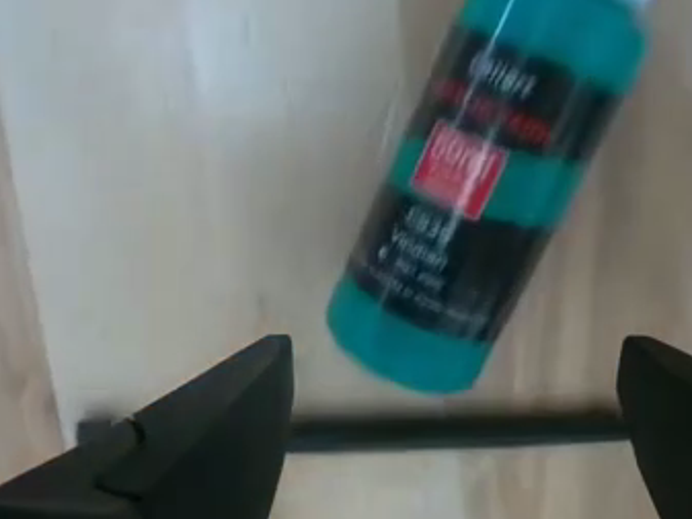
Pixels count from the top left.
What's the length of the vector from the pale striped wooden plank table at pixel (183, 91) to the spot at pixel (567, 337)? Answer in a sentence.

The vector from the pale striped wooden plank table at pixel (183, 91) to the spot at pixel (567, 337) has a length of 10 cm.

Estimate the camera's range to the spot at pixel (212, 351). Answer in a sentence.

From the lens, the spot at pixel (212, 351) is about 16 cm away.

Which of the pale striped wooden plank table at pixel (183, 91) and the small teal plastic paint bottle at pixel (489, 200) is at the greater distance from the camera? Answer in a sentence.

Checking the pale striped wooden plank table at pixel (183, 91) against the small teal plastic paint bottle at pixel (489, 200), the farther from the camera turns out to be the pale striped wooden plank table.

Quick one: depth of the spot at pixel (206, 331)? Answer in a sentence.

The distance between the lens and the spot at pixel (206, 331) is 16 cm.

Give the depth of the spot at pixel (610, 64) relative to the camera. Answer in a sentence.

The z-distance from the camera to the spot at pixel (610, 64) is 10 cm.

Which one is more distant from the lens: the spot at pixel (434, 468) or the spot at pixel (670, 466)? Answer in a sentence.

Comparing how far the spot at pixel (434, 468) and the spot at pixel (670, 466) are from the camera, the farther is the spot at pixel (434, 468).

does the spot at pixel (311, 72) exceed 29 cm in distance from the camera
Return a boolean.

false

